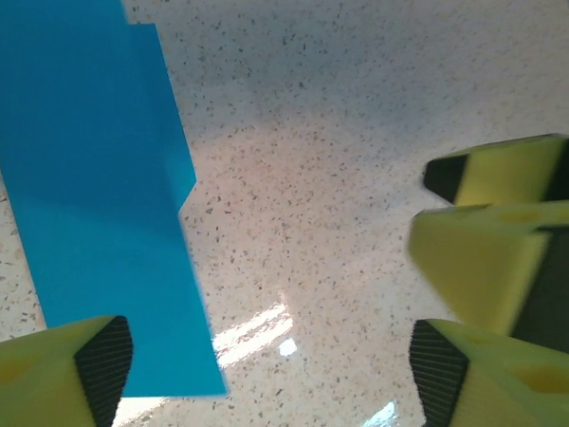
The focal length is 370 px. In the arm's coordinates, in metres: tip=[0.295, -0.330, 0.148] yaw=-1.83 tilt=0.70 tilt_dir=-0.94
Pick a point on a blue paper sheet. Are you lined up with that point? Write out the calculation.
Blue paper sheet: pixel (72, 84)
Going straight down, the gripper lands at: (162, 267)
Gap right in the picture ≈ -0.049 m
Gap up in the picture ≈ 0.096 m
Picture right, in the arm's axes = (cos(yaw), sin(yaw)) = (cos(-1.83), sin(-1.83)) = (-0.256, -0.967)
Picture up, in the arm's axes = (-sin(yaw), cos(yaw)) = (0.967, -0.256)
Move = gap right · picture right + gap up · picture up = -0.049 · (-0.256, -0.967) + 0.096 · (0.967, -0.256) = (0.105, 0.023) m
Goal = tip + move = (0.295, -0.330) + (0.105, 0.023) = (0.400, -0.307) m
Length of the move = √(0.105² + 0.023²) = 0.107 m
Lined up (within 0.02 m)? 0.107 ≥ 0.02, so no
